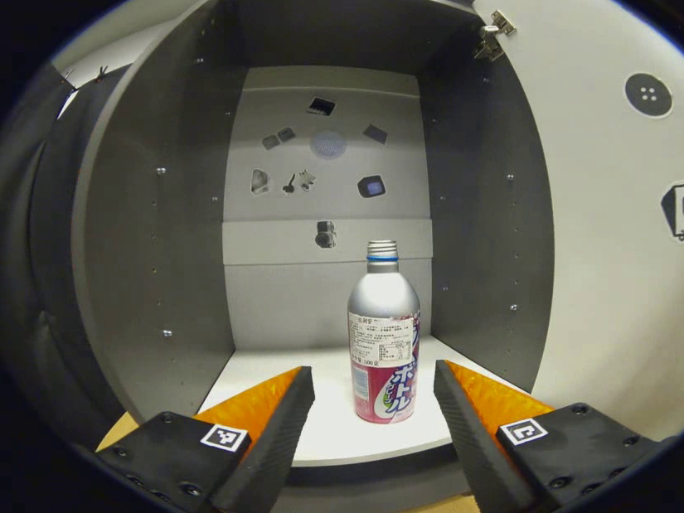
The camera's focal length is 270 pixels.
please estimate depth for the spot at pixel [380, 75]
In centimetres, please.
43.0 cm
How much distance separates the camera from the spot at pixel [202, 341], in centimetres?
28.1 cm
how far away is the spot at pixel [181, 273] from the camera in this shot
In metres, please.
0.248 m
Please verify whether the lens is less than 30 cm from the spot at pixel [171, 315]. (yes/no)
yes
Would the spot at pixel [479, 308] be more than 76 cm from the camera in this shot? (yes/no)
no
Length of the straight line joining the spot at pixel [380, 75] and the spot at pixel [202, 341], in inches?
24.5 in
